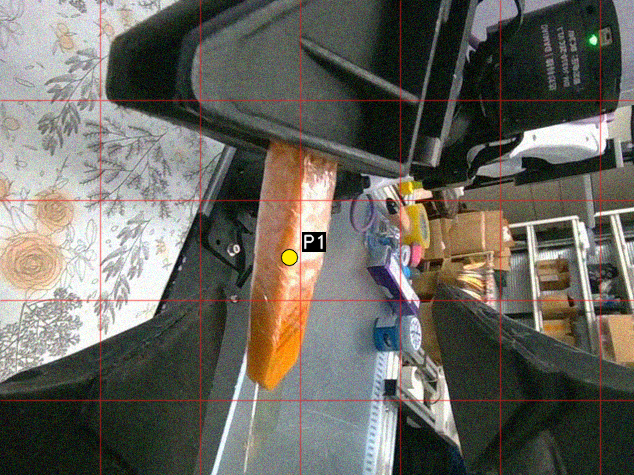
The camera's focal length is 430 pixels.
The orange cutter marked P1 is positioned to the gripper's left.
